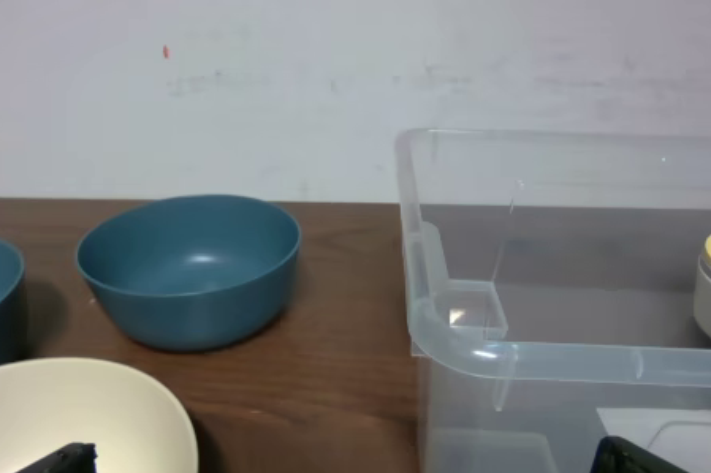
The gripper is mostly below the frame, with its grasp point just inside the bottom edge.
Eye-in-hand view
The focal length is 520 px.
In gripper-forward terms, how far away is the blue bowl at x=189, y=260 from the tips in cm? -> 36.4 centimetres.
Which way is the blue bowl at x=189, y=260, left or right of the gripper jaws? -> Left.
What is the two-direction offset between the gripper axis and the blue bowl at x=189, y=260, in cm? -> Left 13.3 centimetres, then down 11.6 centimetres.
